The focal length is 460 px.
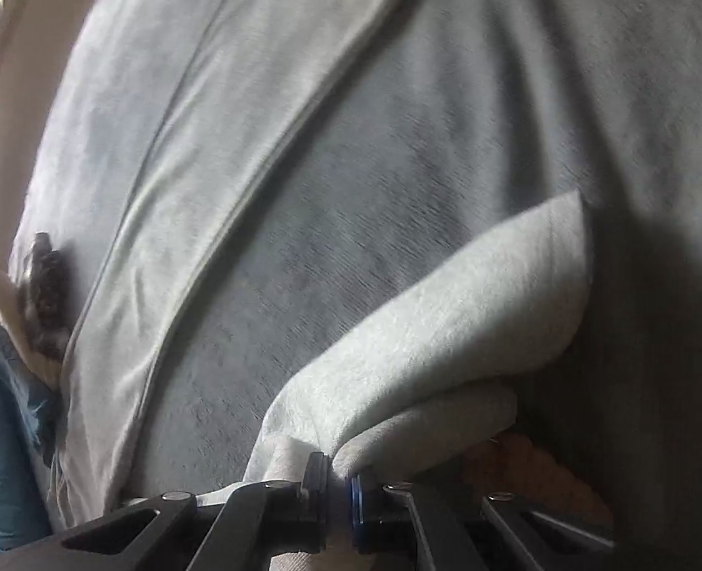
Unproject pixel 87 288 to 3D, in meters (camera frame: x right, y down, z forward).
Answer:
(-0.373, -0.006, 0.590)

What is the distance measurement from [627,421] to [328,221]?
9.01 inches

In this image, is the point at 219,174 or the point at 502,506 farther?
the point at 219,174

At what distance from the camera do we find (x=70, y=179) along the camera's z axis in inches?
27.21

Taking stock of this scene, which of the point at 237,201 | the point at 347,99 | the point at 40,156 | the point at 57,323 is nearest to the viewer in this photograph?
the point at 347,99

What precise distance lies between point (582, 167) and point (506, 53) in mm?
89

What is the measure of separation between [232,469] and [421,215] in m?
0.27

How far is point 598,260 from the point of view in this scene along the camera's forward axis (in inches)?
8.27

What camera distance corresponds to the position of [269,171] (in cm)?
36.2

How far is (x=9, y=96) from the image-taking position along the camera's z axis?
120.5 centimetres

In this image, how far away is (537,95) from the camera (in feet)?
0.78

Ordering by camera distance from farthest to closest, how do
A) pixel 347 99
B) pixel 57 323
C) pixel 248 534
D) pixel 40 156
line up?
pixel 40 156, pixel 57 323, pixel 347 99, pixel 248 534

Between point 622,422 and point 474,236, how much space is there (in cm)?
12.8

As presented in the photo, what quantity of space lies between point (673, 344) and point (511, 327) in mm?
111

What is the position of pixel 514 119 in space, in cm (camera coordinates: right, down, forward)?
(9.3, -9.7, 24.6)

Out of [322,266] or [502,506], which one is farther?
[322,266]

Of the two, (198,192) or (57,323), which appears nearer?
(198,192)

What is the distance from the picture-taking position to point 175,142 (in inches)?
18.10

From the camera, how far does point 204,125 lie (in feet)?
1.41

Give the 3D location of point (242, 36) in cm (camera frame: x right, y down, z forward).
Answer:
(-10.3, -25.0, 40.7)

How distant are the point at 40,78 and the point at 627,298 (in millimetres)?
1759

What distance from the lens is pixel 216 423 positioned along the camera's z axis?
0.39 m

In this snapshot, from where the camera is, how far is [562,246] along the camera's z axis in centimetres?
14.9
